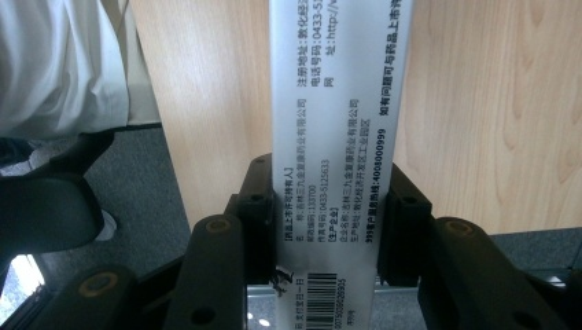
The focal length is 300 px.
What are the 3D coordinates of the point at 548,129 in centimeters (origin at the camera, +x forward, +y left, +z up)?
(30.2, -26.3, 3.5)

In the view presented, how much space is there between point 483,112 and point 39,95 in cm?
44.4

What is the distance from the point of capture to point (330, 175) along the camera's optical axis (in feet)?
0.256

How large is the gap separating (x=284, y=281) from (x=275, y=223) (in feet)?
0.066

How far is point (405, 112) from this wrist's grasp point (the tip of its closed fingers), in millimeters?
214

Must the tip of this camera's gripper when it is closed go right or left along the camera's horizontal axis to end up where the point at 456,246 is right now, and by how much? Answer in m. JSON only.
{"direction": "right", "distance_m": 0.027}

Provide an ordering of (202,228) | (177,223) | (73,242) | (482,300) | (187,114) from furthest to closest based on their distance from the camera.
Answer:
(177,223)
(73,242)
(187,114)
(202,228)
(482,300)

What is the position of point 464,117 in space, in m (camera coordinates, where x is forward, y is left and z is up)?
(0.294, -0.173, 0.047)

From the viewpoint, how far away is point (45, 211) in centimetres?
30.3

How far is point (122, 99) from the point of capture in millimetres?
343

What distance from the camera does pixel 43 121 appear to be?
33.0 centimetres

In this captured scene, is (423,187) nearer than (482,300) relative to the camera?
No

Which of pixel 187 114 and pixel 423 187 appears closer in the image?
pixel 187 114

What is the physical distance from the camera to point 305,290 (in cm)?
9.1

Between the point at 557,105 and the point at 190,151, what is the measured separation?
0.368 metres

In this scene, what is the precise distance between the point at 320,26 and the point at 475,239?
59 mm

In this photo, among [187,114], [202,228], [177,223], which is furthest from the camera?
[177,223]

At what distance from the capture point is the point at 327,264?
0.087 m

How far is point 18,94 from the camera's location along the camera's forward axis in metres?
0.288

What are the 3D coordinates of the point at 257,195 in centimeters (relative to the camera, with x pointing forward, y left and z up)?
(8.0, 0.9, -0.8)

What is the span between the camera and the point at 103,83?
31.8 cm

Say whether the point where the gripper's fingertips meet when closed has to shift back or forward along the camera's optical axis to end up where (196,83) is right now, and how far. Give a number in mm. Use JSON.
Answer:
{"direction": "forward", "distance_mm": 163}

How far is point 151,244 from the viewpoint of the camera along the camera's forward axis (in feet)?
3.535

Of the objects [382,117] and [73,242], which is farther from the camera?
[73,242]

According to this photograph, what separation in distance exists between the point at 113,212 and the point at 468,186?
3.504 ft

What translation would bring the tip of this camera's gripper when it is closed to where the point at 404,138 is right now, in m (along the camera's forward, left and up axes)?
(0.189, -0.106, 0.033)

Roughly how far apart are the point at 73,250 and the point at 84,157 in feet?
2.807
